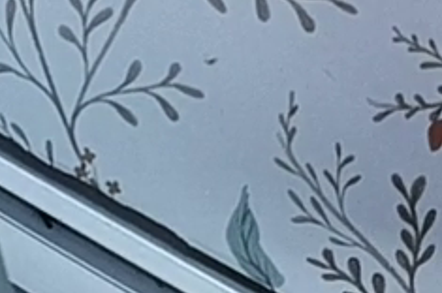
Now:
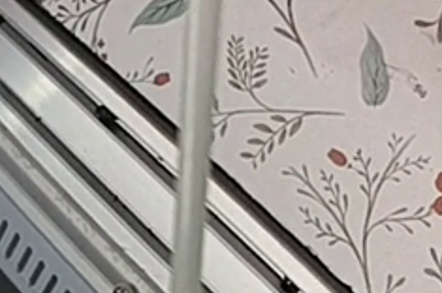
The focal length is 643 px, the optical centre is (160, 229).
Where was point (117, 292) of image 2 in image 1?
out of view
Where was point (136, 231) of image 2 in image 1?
out of view
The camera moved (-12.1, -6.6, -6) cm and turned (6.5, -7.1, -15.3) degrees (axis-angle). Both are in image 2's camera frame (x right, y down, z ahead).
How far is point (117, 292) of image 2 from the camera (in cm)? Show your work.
Same point in image 1: out of view, so can't triangulate
Depth ≈ 30.8 cm
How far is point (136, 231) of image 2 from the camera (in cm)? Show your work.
Same point in image 1: out of view, so can't triangulate
Depth ≈ 30.6 cm
